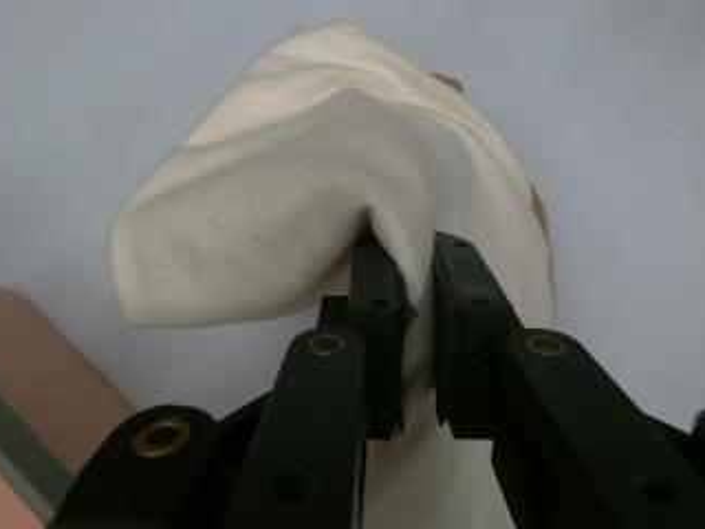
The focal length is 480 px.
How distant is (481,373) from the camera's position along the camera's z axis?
7.9 centimetres

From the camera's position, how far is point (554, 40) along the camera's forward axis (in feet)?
0.729

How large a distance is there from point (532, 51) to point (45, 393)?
0.250 metres

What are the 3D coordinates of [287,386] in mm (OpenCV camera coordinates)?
(-9, 17, 65)

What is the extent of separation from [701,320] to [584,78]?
0.392ft

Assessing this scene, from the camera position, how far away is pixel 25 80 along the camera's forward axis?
0.260 m

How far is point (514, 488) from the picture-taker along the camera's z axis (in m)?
0.070

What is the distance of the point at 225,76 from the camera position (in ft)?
0.802

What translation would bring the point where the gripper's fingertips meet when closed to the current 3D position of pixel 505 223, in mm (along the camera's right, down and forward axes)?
(33, -20, 34)

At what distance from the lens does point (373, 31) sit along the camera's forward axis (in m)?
0.236

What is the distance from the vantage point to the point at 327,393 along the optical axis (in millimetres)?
63

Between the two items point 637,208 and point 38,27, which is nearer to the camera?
point 637,208

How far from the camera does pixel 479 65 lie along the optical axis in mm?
225

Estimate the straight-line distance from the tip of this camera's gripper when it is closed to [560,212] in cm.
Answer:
12.7

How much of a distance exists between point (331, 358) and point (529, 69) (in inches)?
8.01

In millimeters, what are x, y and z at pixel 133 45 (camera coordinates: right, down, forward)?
(-115, -115, 255)

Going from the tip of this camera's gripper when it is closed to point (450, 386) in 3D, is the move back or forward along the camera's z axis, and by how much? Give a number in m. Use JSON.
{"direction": "back", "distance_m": 0.031}

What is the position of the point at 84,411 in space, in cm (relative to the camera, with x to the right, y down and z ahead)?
(-10.3, 5.7, 18.8)

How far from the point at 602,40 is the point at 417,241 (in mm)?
187

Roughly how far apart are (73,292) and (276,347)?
0.104 m

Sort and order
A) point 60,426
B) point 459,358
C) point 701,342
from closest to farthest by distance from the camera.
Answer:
point 459,358 → point 60,426 → point 701,342

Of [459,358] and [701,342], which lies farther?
[701,342]

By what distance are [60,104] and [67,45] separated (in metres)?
0.034

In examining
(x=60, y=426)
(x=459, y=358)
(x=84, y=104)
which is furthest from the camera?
(x=84, y=104)

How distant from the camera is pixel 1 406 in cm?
15.2

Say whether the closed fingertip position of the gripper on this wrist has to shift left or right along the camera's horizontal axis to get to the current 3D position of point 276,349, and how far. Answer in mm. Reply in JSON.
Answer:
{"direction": "left", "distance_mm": 49}

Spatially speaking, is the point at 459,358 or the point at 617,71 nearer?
the point at 459,358
